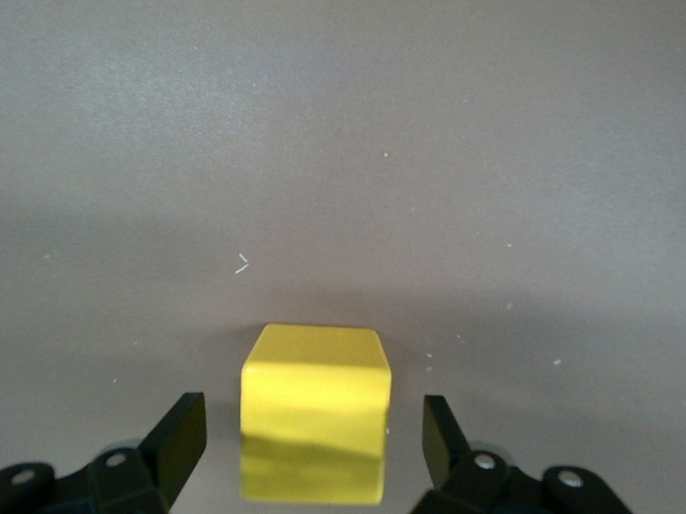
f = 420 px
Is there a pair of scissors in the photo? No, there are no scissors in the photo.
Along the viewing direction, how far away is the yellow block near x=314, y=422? 13.8cm
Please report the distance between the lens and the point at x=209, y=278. 18.1cm
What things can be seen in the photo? A yellow block and two black gripper fingers can be seen on or above a grey surface.
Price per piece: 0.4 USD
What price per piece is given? The price given is 0.4 USD per piece.
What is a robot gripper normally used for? Grasping and moving objects
